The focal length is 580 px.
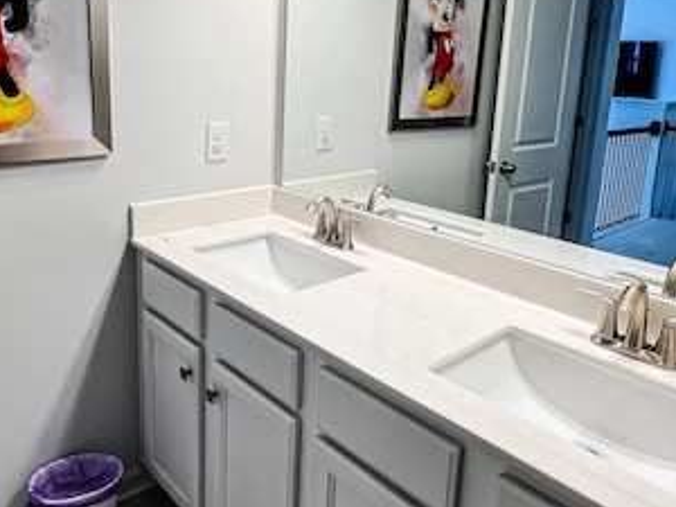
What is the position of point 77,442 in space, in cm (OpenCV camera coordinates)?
(-79, 56, 177)

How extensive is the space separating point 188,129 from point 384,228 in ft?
2.18

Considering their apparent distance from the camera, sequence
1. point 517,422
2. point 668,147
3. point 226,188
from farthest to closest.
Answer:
point 226,188 → point 668,147 → point 517,422

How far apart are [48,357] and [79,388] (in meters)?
0.15

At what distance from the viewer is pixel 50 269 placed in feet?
5.10

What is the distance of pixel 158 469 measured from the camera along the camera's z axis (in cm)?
181

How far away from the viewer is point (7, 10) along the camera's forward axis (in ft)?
4.12

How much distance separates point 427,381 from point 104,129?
1.08 metres

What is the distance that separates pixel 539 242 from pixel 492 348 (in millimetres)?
349

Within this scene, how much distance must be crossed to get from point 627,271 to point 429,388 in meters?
0.57

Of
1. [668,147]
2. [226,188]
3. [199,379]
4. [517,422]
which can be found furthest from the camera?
[226,188]

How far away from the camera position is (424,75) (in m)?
1.66

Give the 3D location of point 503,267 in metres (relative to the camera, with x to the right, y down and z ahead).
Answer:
(0.38, 0.02, 1.45)

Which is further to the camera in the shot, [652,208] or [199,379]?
[199,379]

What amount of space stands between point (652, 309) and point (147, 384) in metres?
1.34

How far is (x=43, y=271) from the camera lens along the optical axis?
1.55 metres

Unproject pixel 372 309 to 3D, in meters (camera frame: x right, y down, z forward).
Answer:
(0.07, 0.11, 1.32)

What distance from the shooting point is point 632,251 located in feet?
4.38

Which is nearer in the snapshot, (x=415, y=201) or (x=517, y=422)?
(x=517, y=422)

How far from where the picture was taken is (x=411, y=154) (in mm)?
1730

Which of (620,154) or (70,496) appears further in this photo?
(70,496)

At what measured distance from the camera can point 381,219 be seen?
1.71 meters

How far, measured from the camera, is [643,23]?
1220 millimetres
